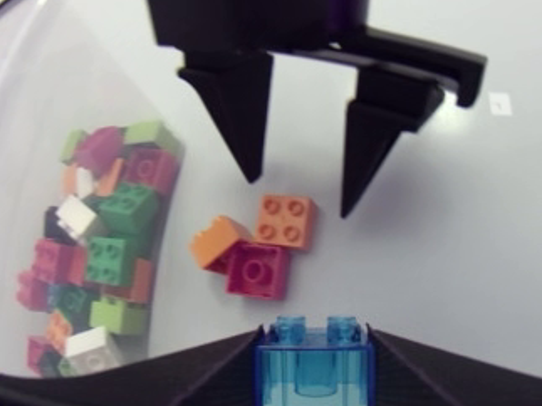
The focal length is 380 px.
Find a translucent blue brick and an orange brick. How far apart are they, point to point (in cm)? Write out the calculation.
Translucent blue brick: at (312, 361), depth ≈ 9.6 cm
Orange brick: at (286, 213), depth ≈ 23.2 cm
Offset in the image plane ≈ 5.0 cm
Depth offset = 23.2 − 9.6 = 13.6 cm
Total distance = √(offset in the image plane² + depth offset²) = √(5.0² + 13.6²) = 14.5 cm
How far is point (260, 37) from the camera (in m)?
0.106
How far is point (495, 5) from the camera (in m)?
0.246
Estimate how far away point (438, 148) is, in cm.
23.5
